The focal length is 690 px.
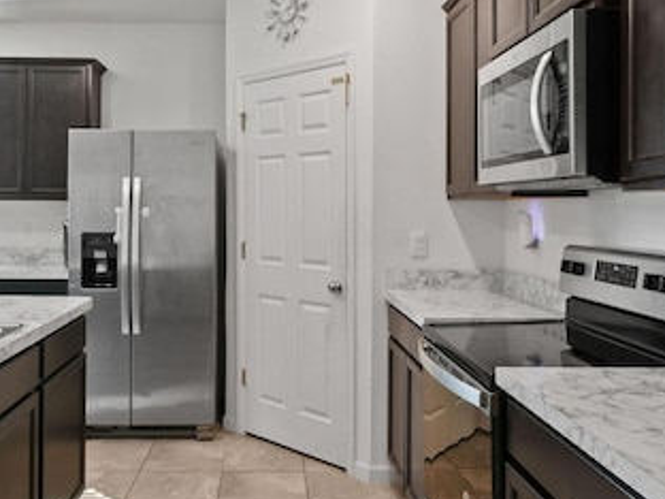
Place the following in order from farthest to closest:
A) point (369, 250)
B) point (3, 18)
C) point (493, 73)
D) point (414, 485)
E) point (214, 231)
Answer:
point (3, 18) > point (214, 231) > point (369, 250) > point (414, 485) > point (493, 73)

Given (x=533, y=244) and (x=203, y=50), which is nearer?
(x=533, y=244)

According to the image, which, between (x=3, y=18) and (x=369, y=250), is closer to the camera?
(x=369, y=250)

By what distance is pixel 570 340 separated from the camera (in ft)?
6.98

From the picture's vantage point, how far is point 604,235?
234 cm

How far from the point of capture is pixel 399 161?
10.9 ft

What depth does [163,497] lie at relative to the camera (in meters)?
3.19

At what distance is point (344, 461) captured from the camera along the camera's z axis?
11.4 ft

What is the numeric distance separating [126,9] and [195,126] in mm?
880

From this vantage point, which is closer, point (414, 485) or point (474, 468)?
point (474, 468)

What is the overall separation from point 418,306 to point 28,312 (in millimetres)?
1469

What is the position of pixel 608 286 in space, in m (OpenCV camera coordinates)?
(0.81, 0.11, 2.01)

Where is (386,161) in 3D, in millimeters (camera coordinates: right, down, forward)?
(266, -430, 3331)

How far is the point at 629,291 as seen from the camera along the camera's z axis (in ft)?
6.23

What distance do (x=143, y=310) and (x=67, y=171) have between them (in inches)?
43.5

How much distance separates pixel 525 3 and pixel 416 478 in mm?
1771

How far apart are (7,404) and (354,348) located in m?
1.75

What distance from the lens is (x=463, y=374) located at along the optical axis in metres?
1.87

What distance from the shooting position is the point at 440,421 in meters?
2.17

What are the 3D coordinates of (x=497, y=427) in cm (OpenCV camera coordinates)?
(40, 43, 167)

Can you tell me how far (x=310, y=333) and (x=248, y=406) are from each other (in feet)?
2.33

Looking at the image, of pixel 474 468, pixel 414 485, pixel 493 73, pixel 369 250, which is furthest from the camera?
pixel 369 250

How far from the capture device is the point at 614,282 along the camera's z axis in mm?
1983
